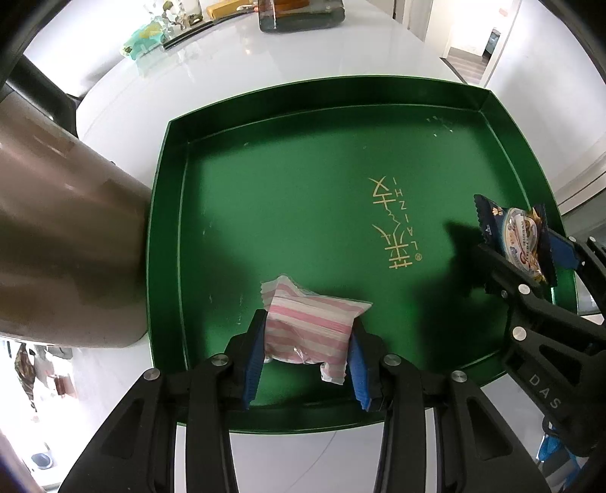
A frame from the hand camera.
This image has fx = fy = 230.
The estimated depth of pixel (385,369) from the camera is 71mm.
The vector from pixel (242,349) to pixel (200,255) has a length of 83mm.
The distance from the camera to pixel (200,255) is 143mm.
